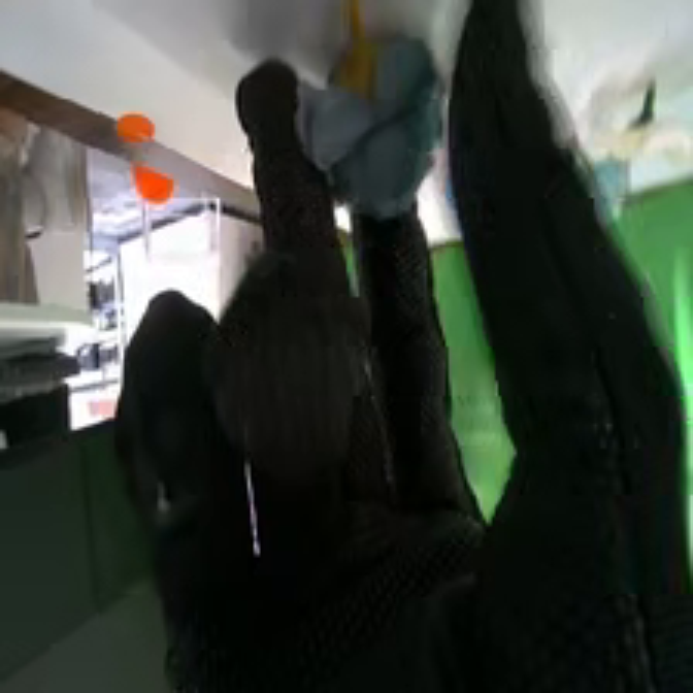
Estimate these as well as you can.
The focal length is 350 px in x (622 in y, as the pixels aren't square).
how far away is pixel x=75, y=536 from the camera in this shot
In mm, please.
489
What's the depth to pixel x=134, y=598, in mm?
541
For my depth test, please say which of pixel x=128, y=518 and pixel x=54, y=499 is the farther object.
pixel x=128, y=518
Work out how far pixel x=51, y=465 is from the camera's viewpoint. In mm, please.
477
At what distance from the camera does pixel x=41, y=474 appear, in mm?
467
